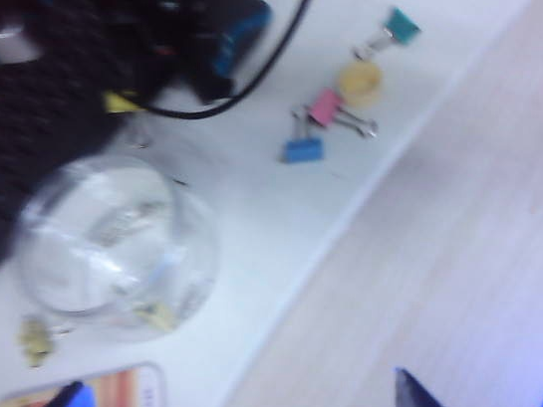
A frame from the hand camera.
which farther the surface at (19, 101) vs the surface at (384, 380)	the surface at (19, 101)
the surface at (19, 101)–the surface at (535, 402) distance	16.8 inches
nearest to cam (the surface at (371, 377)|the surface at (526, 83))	the surface at (371, 377)
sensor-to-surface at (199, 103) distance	14.3 inches
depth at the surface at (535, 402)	10.9 inches
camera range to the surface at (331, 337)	12.6 inches
